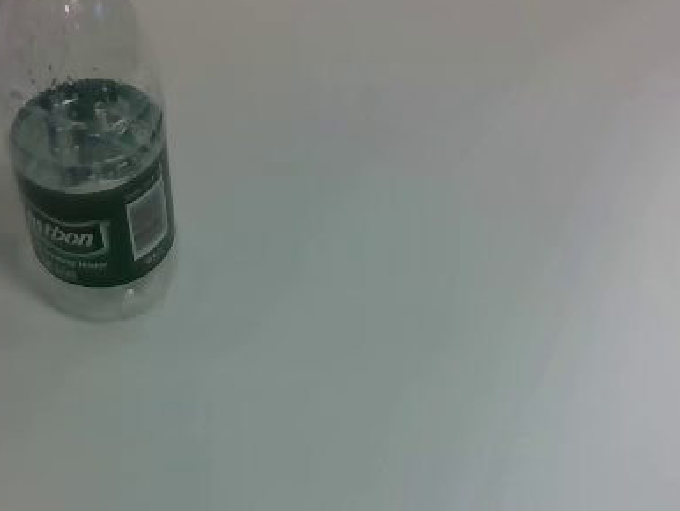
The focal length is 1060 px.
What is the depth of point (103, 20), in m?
0.353
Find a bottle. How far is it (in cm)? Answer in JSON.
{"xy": [76, 90], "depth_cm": 36.1}
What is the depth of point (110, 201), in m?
0.389
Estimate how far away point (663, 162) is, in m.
0.516
